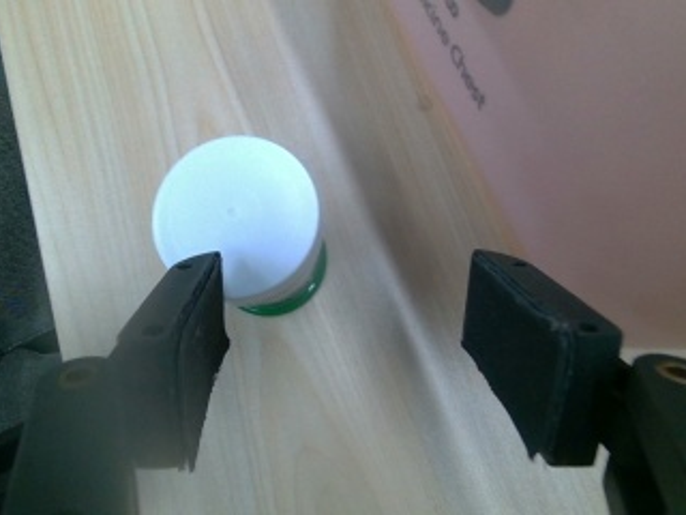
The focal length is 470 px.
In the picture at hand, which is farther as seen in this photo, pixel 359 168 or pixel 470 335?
pixel 359 168

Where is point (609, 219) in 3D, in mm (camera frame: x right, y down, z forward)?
(61, -9, 112)

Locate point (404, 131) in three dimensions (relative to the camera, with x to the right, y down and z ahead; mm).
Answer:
(22, -46, 172)

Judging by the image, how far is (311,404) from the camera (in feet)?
0.502

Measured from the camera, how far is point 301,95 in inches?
6.94

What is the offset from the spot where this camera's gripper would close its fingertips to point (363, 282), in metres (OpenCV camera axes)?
(0.008, 0.002, 0.049)

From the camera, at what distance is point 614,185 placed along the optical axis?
10.5 centimetres

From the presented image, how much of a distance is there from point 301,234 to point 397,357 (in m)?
0.067

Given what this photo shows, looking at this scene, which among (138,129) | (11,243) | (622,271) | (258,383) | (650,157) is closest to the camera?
(650,157)

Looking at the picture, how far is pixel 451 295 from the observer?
0.160 m

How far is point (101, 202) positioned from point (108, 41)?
0.229ft

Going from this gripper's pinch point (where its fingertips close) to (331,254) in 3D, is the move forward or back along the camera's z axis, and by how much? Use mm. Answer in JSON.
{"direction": "forward", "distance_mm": 51}

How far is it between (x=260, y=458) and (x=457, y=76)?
0.440 feet

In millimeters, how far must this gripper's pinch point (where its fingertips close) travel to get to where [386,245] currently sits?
55

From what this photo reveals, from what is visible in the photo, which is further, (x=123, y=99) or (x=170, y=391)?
(x=123, y=99)

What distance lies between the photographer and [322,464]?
0.489 feet

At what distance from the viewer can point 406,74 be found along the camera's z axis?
17.7 cm

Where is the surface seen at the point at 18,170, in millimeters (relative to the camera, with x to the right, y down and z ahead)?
(-186, -50, 250)

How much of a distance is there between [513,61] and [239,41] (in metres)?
0.113

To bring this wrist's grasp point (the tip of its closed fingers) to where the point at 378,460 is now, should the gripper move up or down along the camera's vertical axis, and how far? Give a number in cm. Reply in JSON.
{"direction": "down", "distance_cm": 5.8}

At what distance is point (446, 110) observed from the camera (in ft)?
0.570

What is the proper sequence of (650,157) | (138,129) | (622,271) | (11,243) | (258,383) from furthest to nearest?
(11,243), (138,129), (258,383), (622,271), (650,157)

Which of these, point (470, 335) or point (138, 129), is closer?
point (470, 335)

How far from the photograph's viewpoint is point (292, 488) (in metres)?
0.147

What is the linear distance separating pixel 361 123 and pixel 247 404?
108 millimetres

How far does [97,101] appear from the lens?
0.178 meters

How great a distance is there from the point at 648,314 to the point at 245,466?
0.400ft
